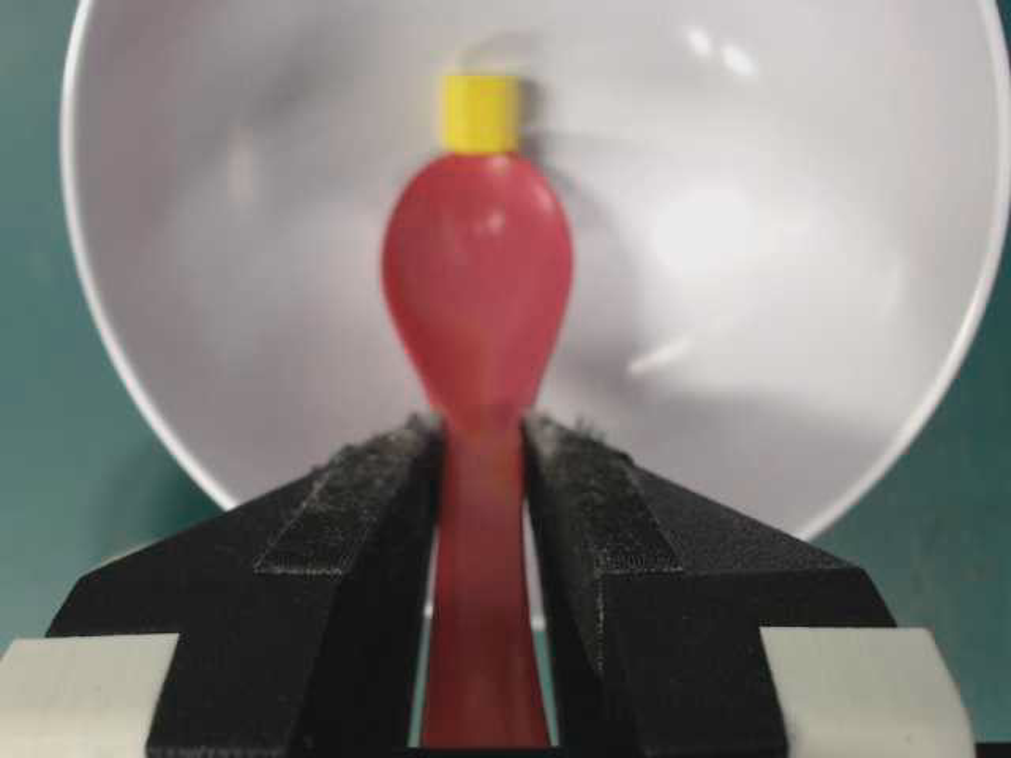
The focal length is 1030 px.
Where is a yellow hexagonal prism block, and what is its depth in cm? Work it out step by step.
Pixel: (479, 112)
Edges: (439, 115), (520, 115)
Size in the image = 520 - 439 = 81 px
Physical size ~ 1.6 cm
Distance from the camera = focal length * physical size / size in the image = 1030 * 1.6 / 81 = 20.3 cm
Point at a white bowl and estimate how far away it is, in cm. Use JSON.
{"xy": [790, 316], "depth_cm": 20.9}
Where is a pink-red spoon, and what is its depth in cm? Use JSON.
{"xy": [474, 269], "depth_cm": 18.6}
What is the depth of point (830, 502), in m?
0.180
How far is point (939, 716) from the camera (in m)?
0.071
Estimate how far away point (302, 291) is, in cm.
20.7
